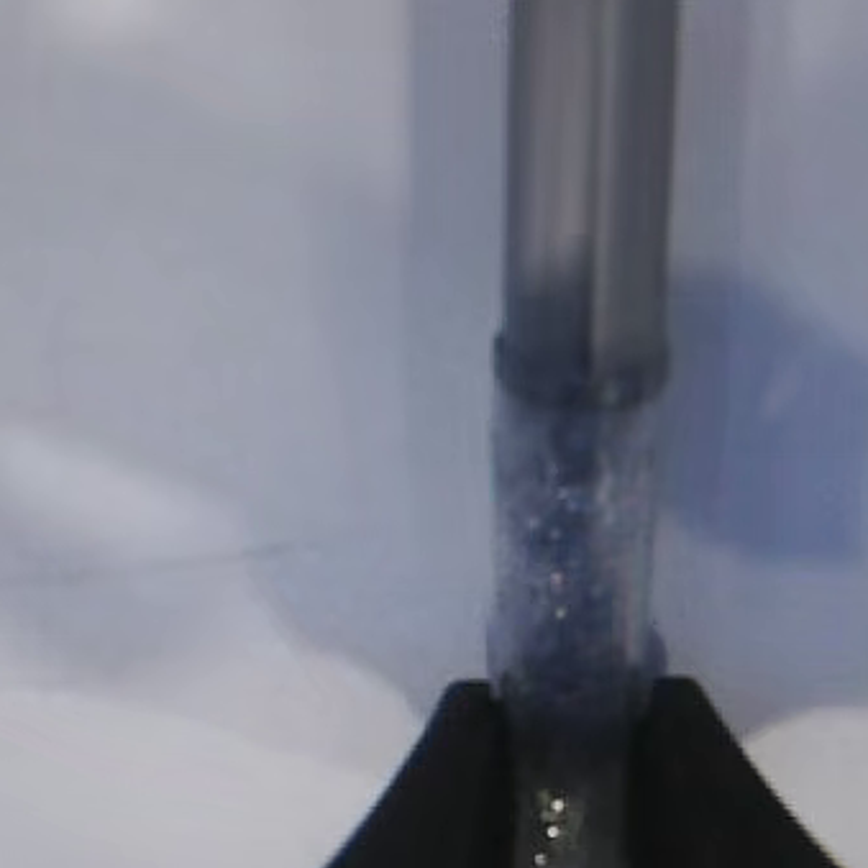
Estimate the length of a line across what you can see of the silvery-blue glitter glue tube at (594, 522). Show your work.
Physical size ≈ 1.4 cm
Endpoints: (495, 519), (653, 525)
Size in pixels = √((653 − 495)² + (525 − 519)²) = 158 px
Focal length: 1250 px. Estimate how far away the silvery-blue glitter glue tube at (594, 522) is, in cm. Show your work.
Depth = focal length × physical size ÷ size in pixels = 1250 × 1.4 ÷ 158 = 11.1 cm
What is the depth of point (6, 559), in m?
0.125
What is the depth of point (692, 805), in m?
0.092
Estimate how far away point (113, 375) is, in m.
0.115
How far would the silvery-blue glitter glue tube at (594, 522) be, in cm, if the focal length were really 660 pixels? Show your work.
Depth = focal length × physical size ÷ size in pixels = 660 × 1.4 ÷ 158 = 5.8 cm
